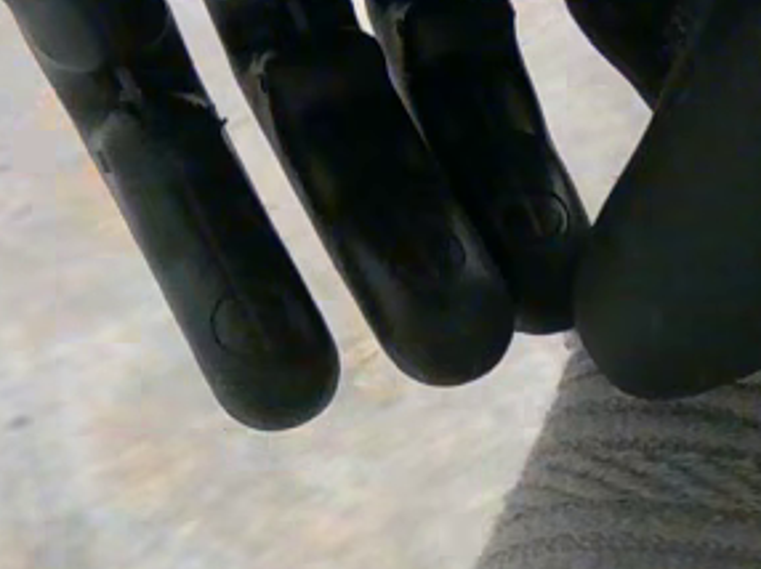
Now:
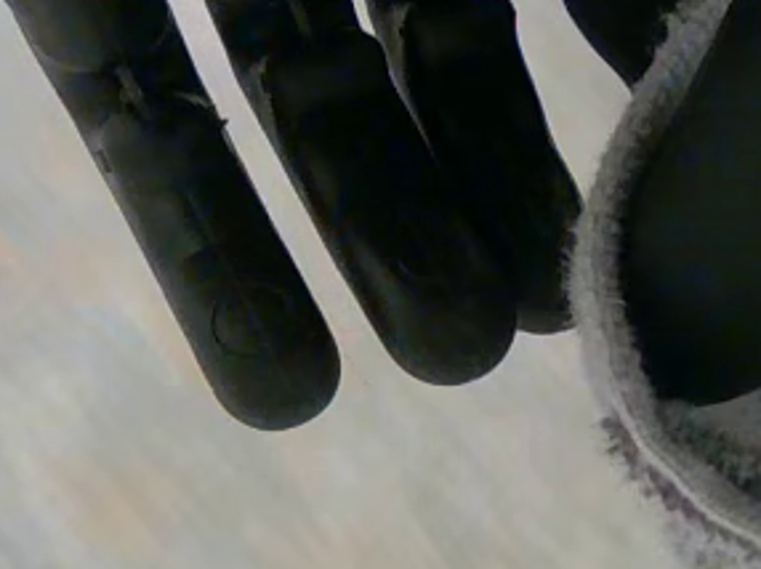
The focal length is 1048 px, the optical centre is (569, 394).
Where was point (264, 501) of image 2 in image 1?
[271, 498]
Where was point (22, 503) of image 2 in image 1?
[63, 445]
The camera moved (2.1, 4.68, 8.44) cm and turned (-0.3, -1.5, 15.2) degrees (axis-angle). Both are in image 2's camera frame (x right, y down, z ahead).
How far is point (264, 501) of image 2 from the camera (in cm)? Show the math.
Match in image 1: (271, 498)
Lens distortion: small
With the camera's turn undone = (271, 498) rotated by (0.3, 1.5, -15.2) degrees = (337, 562)
Parallax in x = 337 − 264 = 73 px
Pixels from centre = 337 − 569 = -232 px
Depth = (focal length × move right − pixels from centre × move ahead) / parallax = (1048 × 2.1 − (-232) × 8.44) / 73 = (2200.8 − (-1958.08)) / 73 = 4158.88 / 73 = 57.0 cm
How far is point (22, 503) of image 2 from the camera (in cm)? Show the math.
Match in image 1: (63, 445)
Lens distortion: small
With the camera's turn undone = (63, 445) rotated by (0.3, 1.5, -15.2) degrees = (126, 565)
Parallax in x = 126 − 22 = 104 px
Pixels from centre = 126 − 569 = -443 px
Depth = (focal length × move right − pixels from centre × move ahead) / parallax = (1048 × 2.1 − (-443) × 8.44) / 104 = (2200.8 − (-3738.92)) / 104 = 5939.72 / 104 = 57.1 cm
